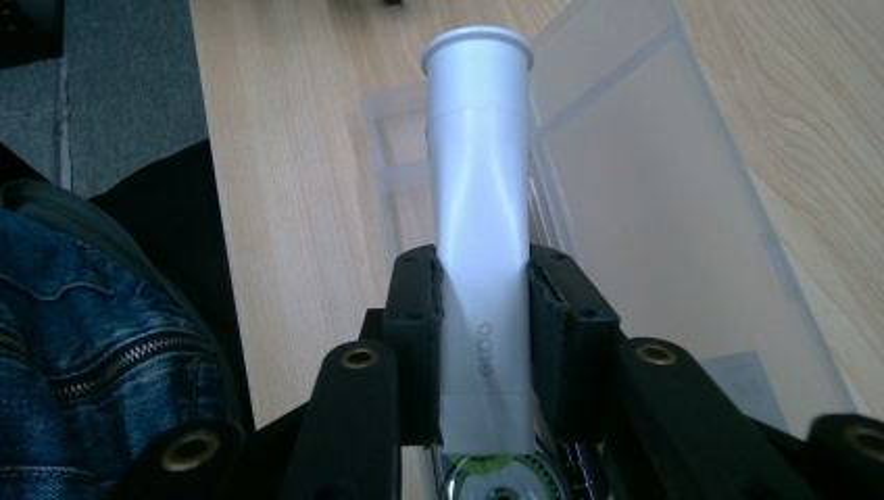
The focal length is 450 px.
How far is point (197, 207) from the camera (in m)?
0.309
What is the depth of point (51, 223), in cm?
26.0
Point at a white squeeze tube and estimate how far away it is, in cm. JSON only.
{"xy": [476, 57], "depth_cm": 9.7}
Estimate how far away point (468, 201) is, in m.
0.093
